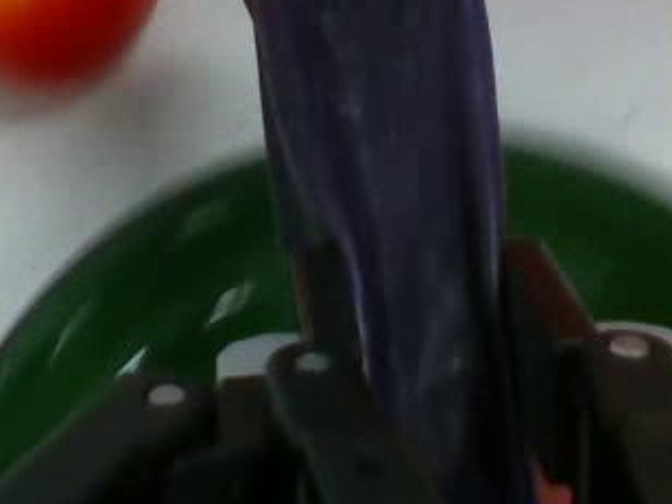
The dark purple eggplant at (374, 77) lies at roughly 18.4 cm from the camera.
Judging by eye, point (653, 55) is 33.7 cm from the camera.
Along the camera's viewing axis, point (550, 417) is 16.6 cm out.
Seen from the camera, point (662, 396) lies at a depth of 14.2 cm.
From the camera's viewpoint, the closer of point (409, 206) and point (31, 51) is point (409, 206).
In camera coordinates, point (489, 204) has a depth of 18.8 cm.
